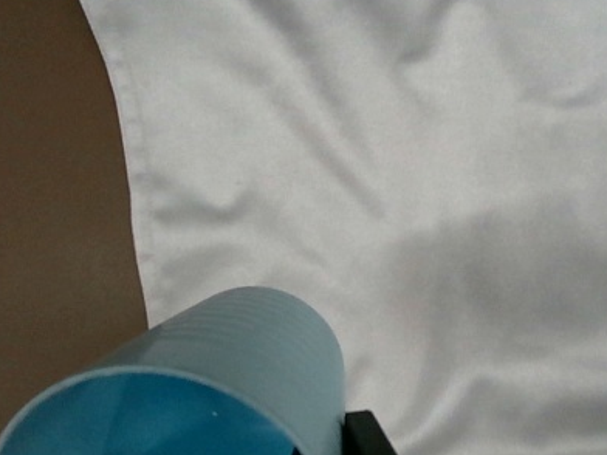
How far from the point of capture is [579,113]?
302 millimetres

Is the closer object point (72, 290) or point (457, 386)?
point (457, 386)

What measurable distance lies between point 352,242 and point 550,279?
109 mm

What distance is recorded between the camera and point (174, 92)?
13.58 inches

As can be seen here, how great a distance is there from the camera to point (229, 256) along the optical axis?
34.4cm

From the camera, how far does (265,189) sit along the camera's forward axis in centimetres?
33.8

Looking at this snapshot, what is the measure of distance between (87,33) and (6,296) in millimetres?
160

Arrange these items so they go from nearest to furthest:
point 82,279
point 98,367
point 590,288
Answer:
point 98,367 < point 590,288 < point 82,279

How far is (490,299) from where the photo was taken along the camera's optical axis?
0.31m

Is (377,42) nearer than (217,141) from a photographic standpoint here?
Yes

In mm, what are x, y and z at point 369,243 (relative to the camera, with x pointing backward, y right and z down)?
(-327, 36, 9)

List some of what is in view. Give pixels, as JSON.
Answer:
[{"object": "blue cup", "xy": [194, 395]}]

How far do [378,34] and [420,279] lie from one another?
13.4 centimetres

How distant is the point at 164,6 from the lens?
1.111 ft

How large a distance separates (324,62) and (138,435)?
0.22 metres

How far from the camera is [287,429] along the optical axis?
120mm

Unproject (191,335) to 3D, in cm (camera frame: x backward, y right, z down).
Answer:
(-14.1, -2.5, 2.5)

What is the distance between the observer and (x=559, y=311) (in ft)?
1.01
